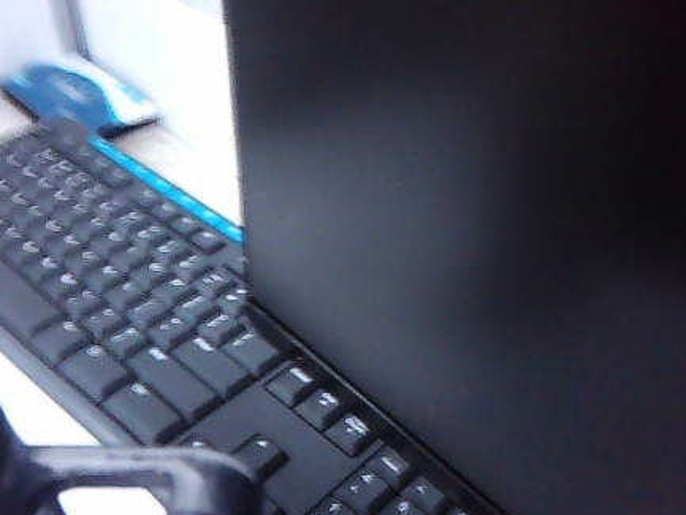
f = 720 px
The picture puts the point at [148, 251] at a depth of 16.3 inches.
As the crow flies, the point at [235, 290] to the point at [116, 10] is 13.0 inches.
In this photo, of the point at [528, 217] and the point at [235, 290], the more distant one is the point at [235, 290].
Measured from the camera, the point at [323, 260] is 8.7 inches away.
From the point at [533, 463] to the point at [528, 217] it is 2.9 inches.
